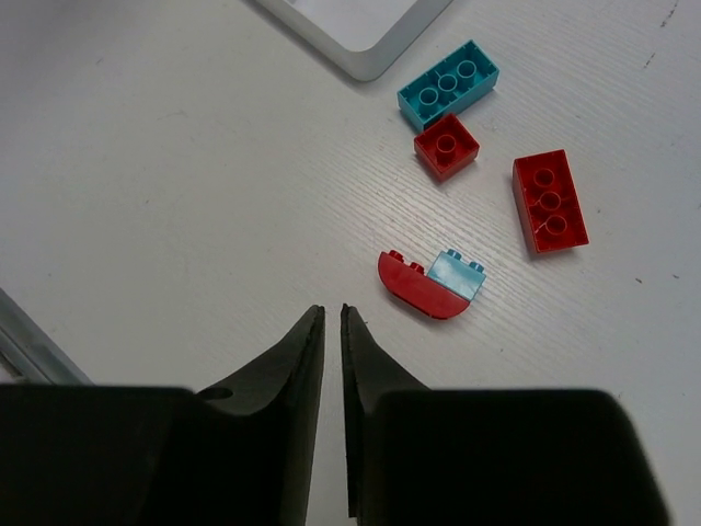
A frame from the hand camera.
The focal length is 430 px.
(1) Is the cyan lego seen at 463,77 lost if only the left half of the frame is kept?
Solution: yes
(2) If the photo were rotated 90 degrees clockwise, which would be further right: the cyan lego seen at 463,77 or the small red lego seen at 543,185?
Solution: the cyan lego
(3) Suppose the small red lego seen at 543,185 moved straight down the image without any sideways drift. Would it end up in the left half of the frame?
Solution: no
